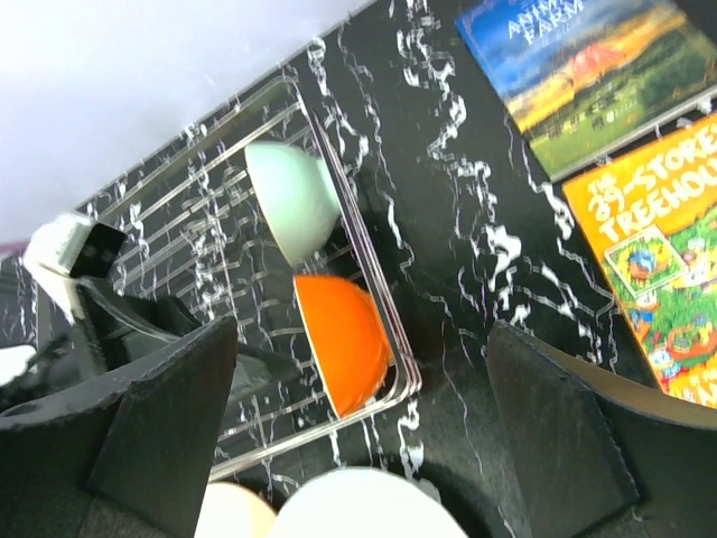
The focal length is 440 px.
Of point x=124, y=77 and point x=315, y=127, the camera is closer to point x=315, y=127.
Looking at point x=517, y=64 and point x=319, y=287, what sits nearer the lens is point x=319, y=287.
The distance from the camera to point x=398, y=518 is three hundred forty millimetres.
From the look of it, point x=630, y=244 is three hundred nineteen millimetres from the camera.
Measured point to point, point x=517, y=64 and point x=124, y=77 are four hundred sixty-two millimetres apart.
Point x=319, y=287 and point x=310, y=358 are one hundred fifty-four millimetres apart.
The camera's distance to point x=310, y=358 comes out to four hundred fifty millimetres.
